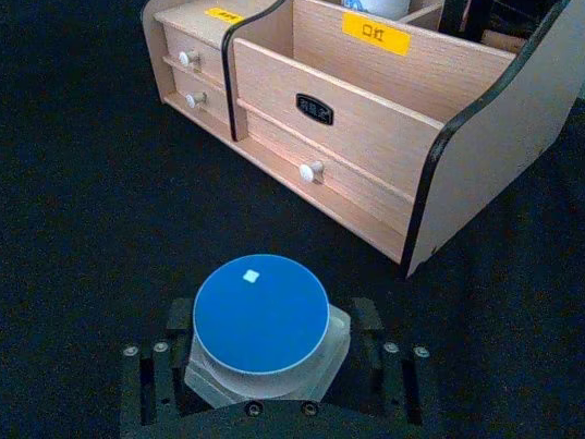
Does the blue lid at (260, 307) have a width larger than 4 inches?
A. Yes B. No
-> B
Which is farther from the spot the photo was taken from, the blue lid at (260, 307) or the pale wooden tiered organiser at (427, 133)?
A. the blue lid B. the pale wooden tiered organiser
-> B
